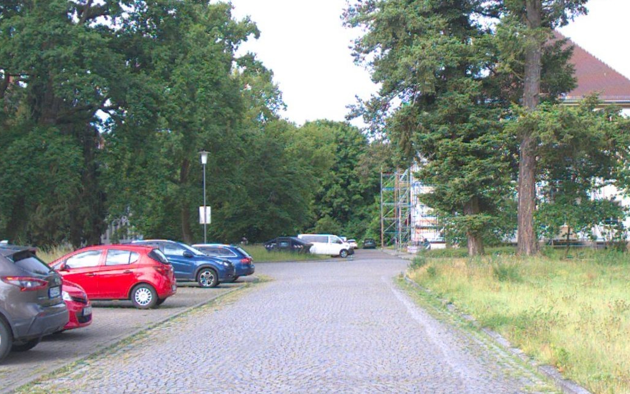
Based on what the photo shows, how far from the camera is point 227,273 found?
112ft

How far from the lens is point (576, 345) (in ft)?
40.1

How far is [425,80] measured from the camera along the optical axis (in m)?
43.5

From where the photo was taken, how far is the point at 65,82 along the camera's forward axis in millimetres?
50382

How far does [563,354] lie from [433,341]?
4212 mm

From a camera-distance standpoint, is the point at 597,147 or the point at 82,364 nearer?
the point at 82,364

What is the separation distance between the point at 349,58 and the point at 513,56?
36.1ft

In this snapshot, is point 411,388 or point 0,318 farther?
point 0,318

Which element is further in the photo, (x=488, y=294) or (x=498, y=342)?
(x=488, y=294)

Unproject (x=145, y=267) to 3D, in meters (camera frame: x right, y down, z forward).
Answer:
(-4.07, 1.62, 24.00)

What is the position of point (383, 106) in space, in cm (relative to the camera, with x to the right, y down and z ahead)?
(355, -444, 5080)

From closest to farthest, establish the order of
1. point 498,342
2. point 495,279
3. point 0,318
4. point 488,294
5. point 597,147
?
point 0,318 → point 498,342 → point 488,294 → point 495,279 → point 597,147

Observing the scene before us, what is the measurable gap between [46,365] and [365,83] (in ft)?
117

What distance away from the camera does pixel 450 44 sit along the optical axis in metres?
44.5

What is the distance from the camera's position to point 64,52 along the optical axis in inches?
2011

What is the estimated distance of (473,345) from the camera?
580 inches

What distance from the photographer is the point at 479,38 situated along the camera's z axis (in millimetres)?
47204

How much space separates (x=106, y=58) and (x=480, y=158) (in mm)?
21292

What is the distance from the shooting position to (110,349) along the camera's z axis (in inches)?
616

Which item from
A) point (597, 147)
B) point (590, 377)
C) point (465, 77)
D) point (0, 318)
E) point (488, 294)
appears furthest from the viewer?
point (465, 77)

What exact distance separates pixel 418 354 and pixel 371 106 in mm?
37618

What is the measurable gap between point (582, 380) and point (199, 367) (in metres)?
4.90

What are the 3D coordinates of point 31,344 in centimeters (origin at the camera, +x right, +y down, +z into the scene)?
(-399, 199, 1412)
